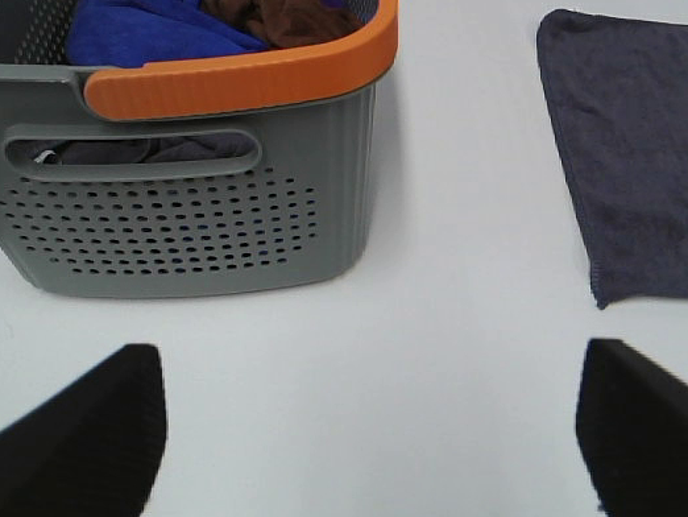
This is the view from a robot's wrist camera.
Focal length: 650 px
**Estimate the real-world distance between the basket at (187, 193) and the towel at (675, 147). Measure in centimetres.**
39.7 centimetres

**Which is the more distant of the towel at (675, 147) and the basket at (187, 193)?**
The towel

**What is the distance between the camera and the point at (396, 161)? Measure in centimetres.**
51.7 centimetres

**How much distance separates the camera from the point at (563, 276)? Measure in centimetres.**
44.6 centimetres

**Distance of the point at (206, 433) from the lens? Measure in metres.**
0.384 metres

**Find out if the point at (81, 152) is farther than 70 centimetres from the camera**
No

